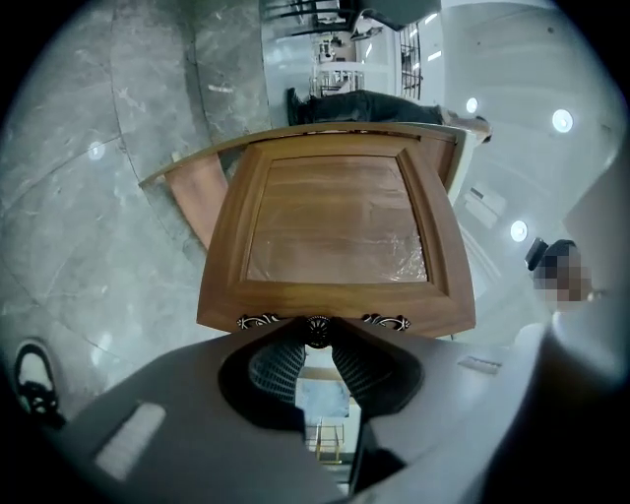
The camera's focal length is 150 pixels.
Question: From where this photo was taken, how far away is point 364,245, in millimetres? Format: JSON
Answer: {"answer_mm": 124}

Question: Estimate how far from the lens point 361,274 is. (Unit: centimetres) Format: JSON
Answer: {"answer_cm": 11.9}

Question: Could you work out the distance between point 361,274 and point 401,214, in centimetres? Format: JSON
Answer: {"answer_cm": 7.0}

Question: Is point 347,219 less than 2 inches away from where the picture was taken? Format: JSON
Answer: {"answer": false}

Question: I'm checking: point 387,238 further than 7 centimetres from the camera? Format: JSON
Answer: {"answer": true}

